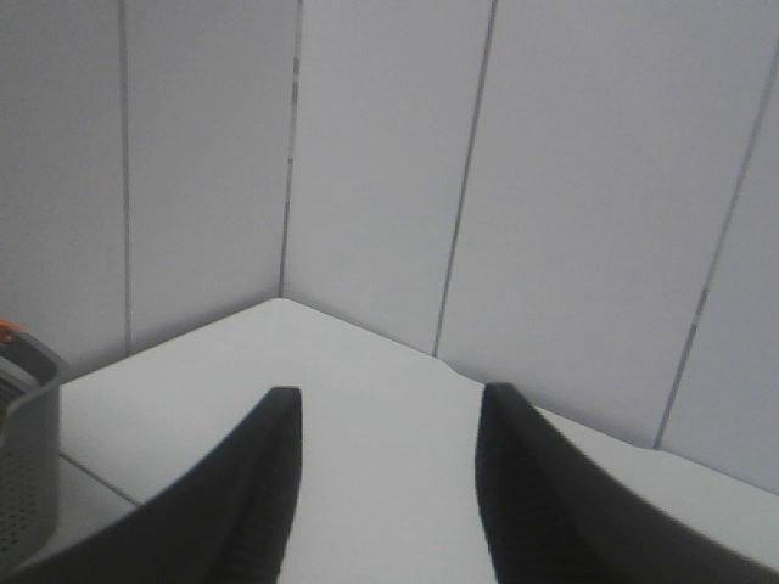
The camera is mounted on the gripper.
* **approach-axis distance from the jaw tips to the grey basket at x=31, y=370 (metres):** 0.307
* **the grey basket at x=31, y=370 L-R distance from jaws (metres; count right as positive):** -0.262
